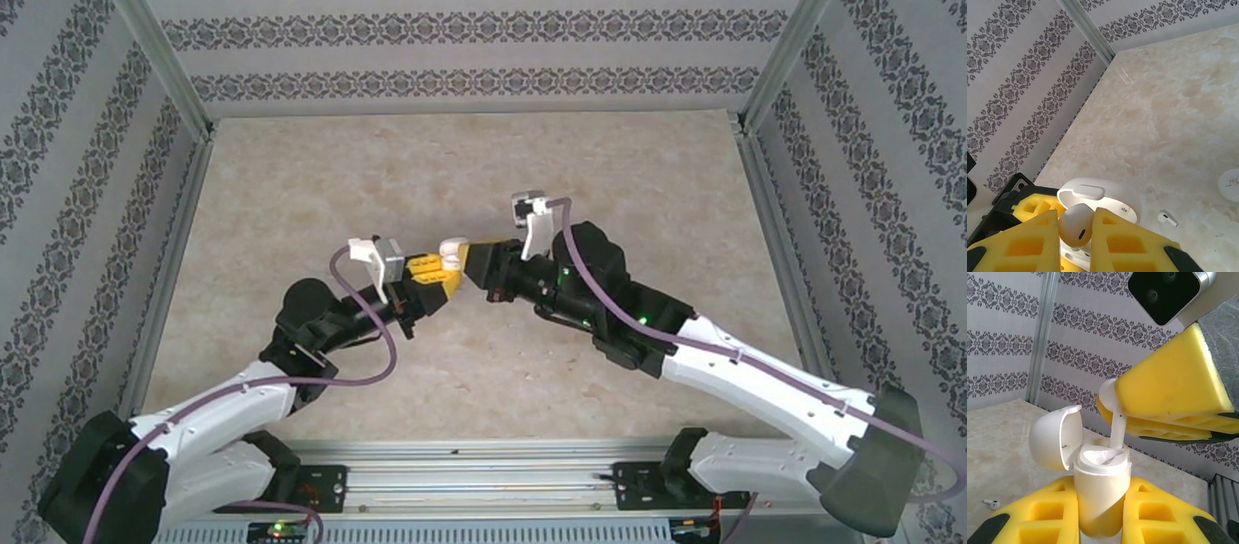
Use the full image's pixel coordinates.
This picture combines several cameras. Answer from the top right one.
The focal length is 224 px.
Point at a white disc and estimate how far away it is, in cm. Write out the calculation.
Location: (1237, 184)
Opposite edges: (1236, 168), (1236, 202)
Apparent span = 202 - 168 = 34 px
True span: about 4.9 cm
Distance = focal length * true span / apparent span = 224 * 4.9 / 34 = 32.3 cm
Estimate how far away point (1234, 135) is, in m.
0.370
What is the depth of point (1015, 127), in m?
0.704
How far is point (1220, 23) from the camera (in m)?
0.537
